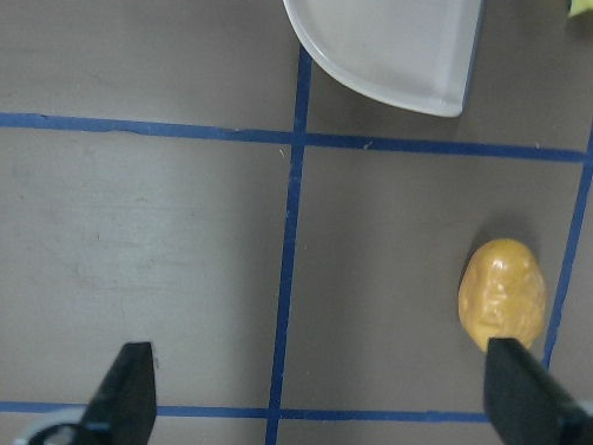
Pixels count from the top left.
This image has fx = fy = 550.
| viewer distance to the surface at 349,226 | 446 mm |
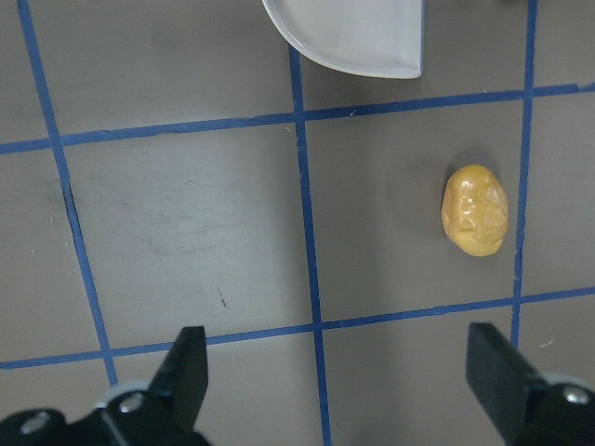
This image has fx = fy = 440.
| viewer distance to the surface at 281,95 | 428 mm |
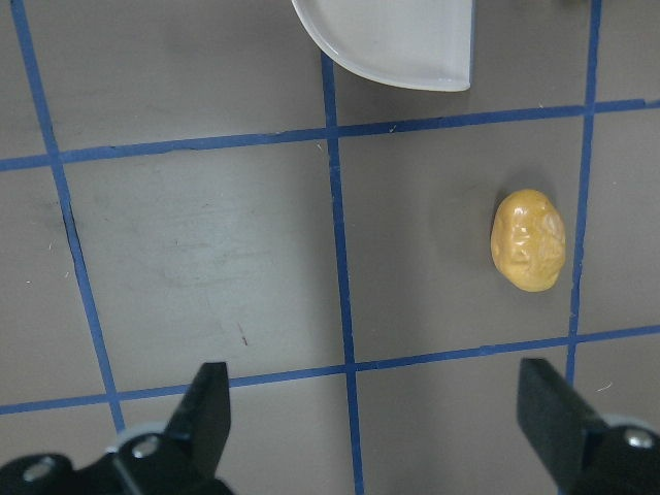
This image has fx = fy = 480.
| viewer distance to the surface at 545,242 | 416 mm |
